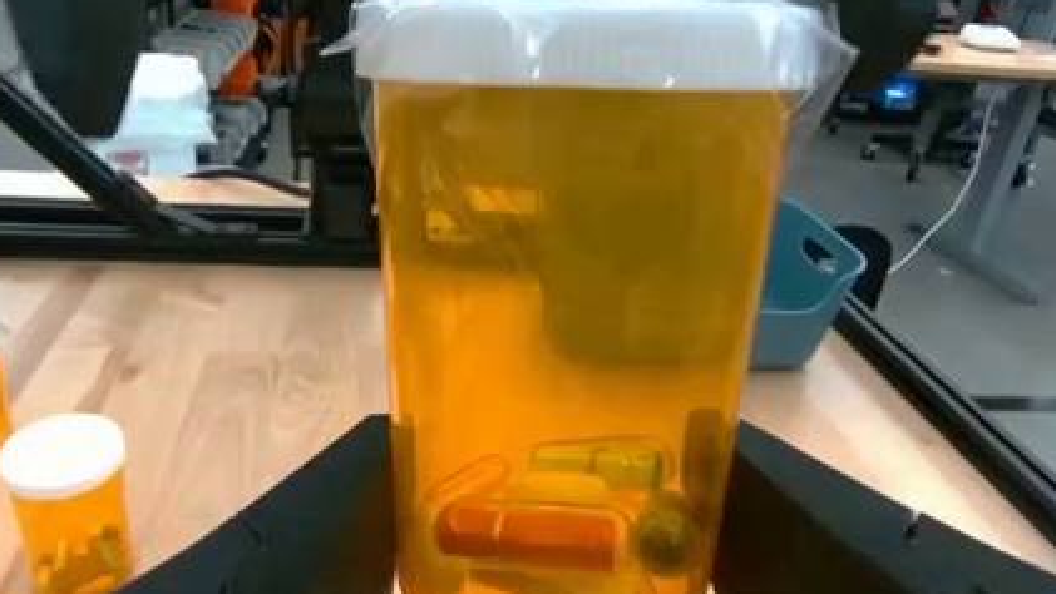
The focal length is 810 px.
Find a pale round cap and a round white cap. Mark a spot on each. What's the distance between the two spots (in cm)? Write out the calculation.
Pale round cap: at (61, 454), depth ≈ 30.7 cm
Round white cap: at (650, 41), depth ≈ 6.4 cm
Offset across the image ≈ 18.5 cm
Depth offset = 30.7 - 6.4 = 24.3 cm
Total distance = √(offset across the image² + depth offset²) = √(18.5² + 24.3²) = 30.5 cm
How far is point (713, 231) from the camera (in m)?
0.072
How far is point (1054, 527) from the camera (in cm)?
40.1
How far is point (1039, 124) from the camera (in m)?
3.009
